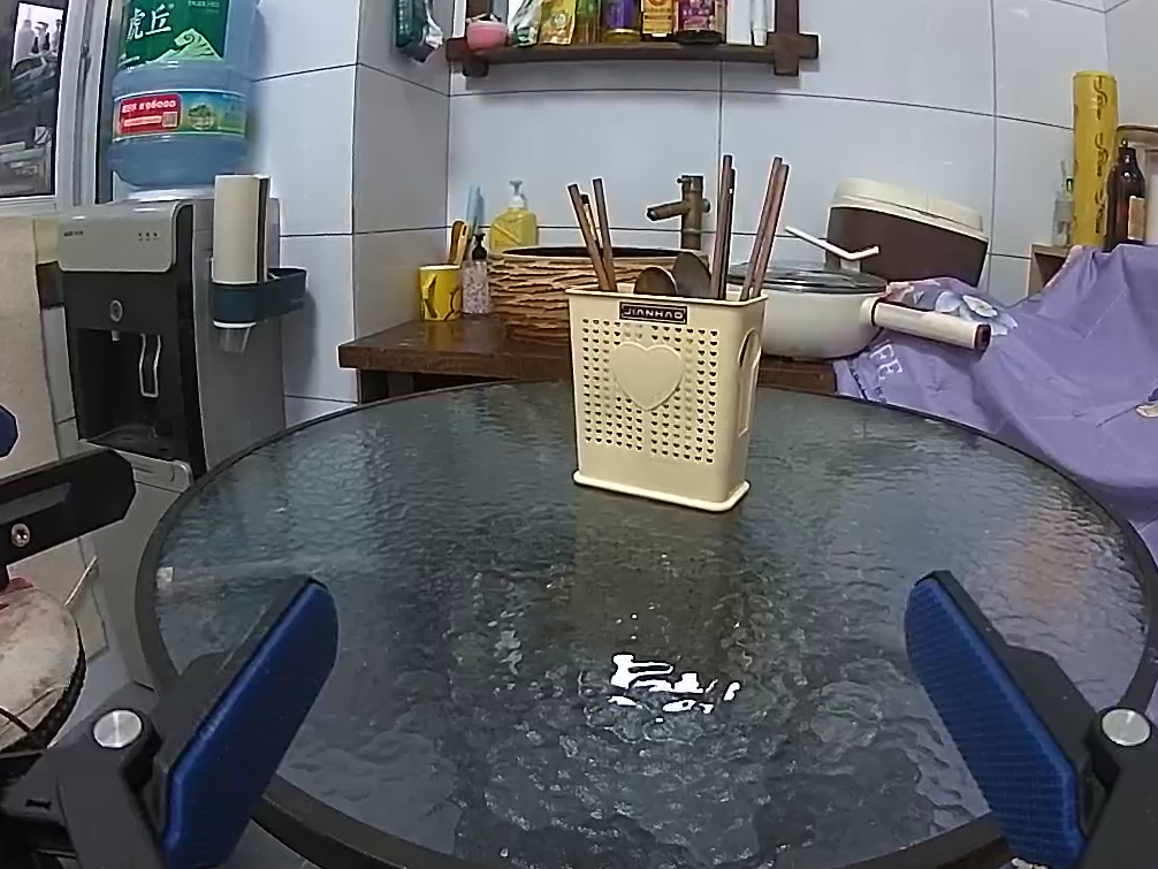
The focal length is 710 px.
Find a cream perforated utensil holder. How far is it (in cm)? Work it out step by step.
Position in the image: (667, 373)
Edge pixels: (657, 498), (667, 298)
Span in pixels = sqrt((667 - 657)^2 + (498 - 298)^2) = 200 px
True span ≈ 15.4 cm
Distance = focal length * true span / span in pixels = 710 * 15.4 / 200 = 54.7 cm
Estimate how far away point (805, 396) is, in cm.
86.7
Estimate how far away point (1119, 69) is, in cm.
114.8
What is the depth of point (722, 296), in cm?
54.2
